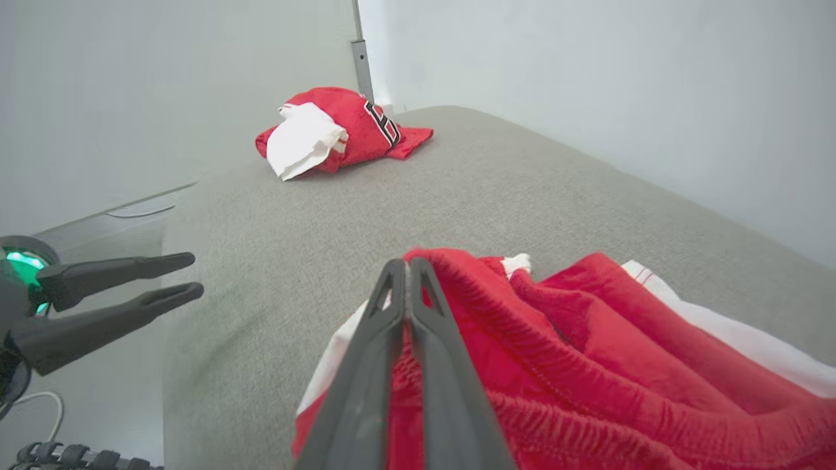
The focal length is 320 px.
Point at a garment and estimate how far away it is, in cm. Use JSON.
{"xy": [379, 138], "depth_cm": 38.9}
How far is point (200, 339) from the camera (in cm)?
25.1
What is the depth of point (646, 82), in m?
0.452
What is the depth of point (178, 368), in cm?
23.7
